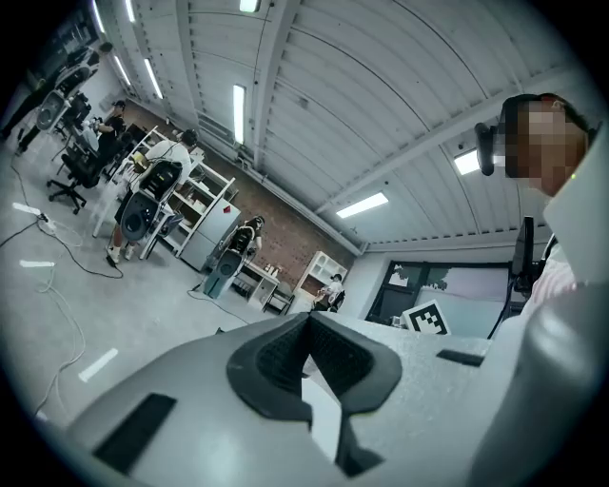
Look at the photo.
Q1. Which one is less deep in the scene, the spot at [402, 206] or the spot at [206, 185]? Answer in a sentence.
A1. Pretty sure it's the spot at [402, 206].

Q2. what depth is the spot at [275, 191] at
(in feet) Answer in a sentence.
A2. It's roughly 11.7 ft from the lens.

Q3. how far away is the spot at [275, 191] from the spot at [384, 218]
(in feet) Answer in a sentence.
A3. My estimate is 8.9 ft.

